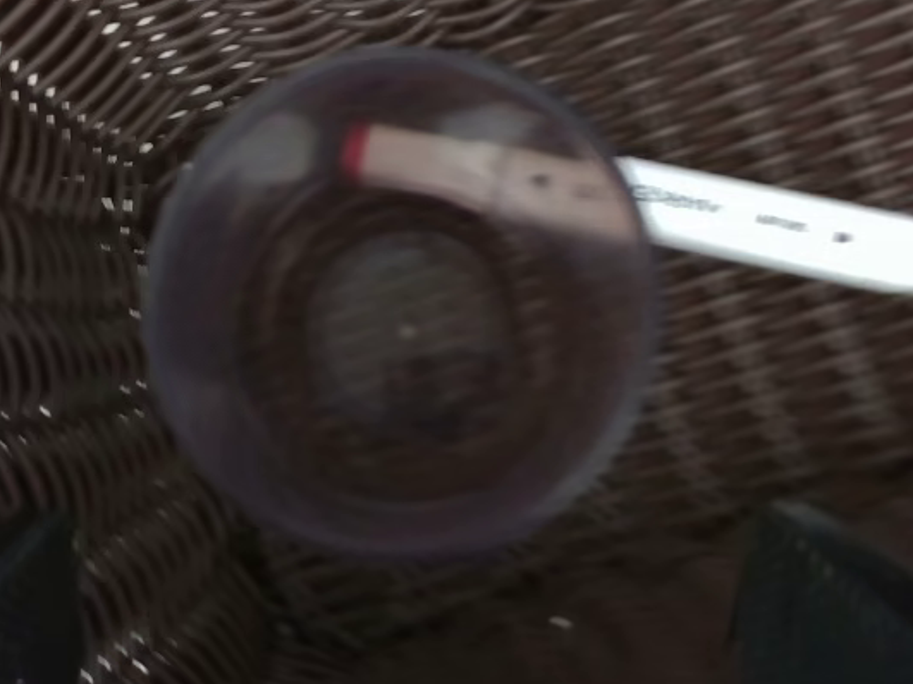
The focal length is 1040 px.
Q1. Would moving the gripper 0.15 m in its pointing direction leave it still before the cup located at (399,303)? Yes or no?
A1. No.

